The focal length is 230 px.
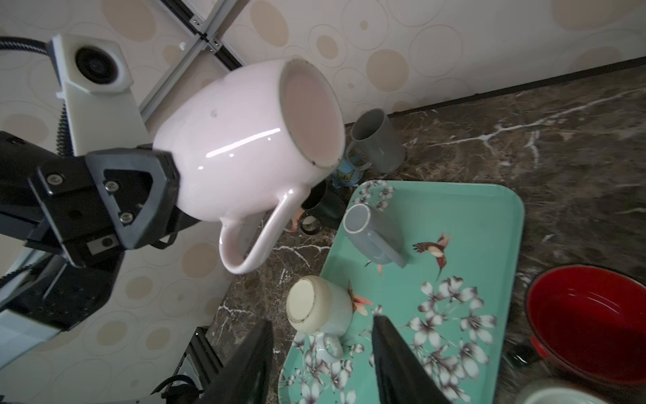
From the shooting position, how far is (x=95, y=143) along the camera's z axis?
16.6 centimetres

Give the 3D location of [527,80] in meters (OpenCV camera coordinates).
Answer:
(0.393, -0.214, 0.432)

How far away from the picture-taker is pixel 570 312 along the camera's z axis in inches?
9.91

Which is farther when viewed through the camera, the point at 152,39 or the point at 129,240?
the point at 152,39

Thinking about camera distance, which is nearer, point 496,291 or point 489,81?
point 496,291

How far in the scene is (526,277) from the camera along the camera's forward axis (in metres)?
0.291

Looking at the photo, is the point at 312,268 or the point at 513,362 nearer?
the point at 513,362

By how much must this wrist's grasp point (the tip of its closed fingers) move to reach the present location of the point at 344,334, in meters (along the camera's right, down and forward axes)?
(0.040, 0.172, 0.308)

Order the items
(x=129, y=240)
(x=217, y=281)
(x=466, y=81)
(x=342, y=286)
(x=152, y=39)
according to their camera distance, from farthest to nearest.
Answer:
1. (x=217, y=281)
2. (x=152, y=39)
3. (x=466, y=81)
4. (x=342, y=286)
5. (x=129, y=240)

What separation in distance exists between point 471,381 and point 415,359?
30.3cm

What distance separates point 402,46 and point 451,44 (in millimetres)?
94

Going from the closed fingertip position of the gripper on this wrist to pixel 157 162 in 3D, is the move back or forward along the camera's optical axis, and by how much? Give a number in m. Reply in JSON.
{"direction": "forward", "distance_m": 0.026}

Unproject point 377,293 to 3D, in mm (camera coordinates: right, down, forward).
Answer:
(99, 153, 402)

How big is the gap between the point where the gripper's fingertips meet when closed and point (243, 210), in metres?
0.074

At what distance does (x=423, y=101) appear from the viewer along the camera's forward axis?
57.1 centimetres

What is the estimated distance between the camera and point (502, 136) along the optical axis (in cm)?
39.5

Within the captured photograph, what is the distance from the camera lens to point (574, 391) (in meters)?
0.179

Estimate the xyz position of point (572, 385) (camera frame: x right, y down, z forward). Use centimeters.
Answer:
(20.7, 14.2, 18.5)

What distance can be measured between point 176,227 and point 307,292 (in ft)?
0.845

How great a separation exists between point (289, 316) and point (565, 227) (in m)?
0.406

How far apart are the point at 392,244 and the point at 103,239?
35.3 centimetres

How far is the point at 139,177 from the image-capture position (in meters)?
0.159

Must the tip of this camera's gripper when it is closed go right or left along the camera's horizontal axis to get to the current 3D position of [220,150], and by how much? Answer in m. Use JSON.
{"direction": "left", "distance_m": 0.048}

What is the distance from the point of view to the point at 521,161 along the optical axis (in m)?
0.359

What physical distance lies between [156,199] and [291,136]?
0.096m

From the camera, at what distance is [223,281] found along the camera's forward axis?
29.98 inches

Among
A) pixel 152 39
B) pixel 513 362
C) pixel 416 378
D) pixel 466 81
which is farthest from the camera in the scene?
pixel 152 39
